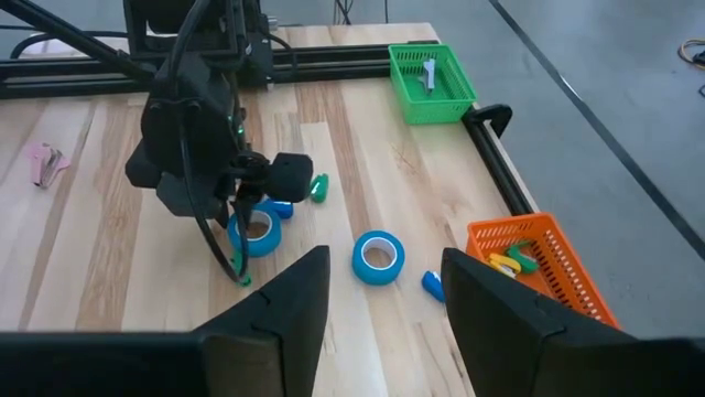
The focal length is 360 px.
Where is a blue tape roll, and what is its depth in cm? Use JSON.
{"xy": [378, 276], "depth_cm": 40.8}
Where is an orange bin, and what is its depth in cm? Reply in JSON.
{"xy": [559, 280], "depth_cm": 42.1}
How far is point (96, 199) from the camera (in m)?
0.458
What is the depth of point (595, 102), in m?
2.092
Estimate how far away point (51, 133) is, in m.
0.515
